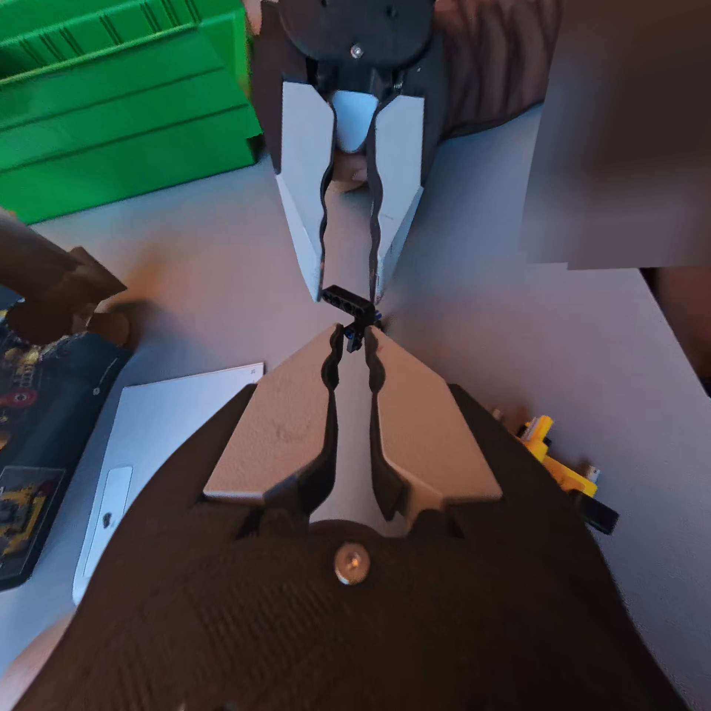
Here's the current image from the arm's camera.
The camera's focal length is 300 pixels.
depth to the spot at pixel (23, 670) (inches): 5
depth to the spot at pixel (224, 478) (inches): 3
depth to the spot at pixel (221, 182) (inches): 12
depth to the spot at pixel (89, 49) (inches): 13
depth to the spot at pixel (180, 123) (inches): 10
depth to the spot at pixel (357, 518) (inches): 6
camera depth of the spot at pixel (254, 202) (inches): 11
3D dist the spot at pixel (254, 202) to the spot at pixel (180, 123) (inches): 3
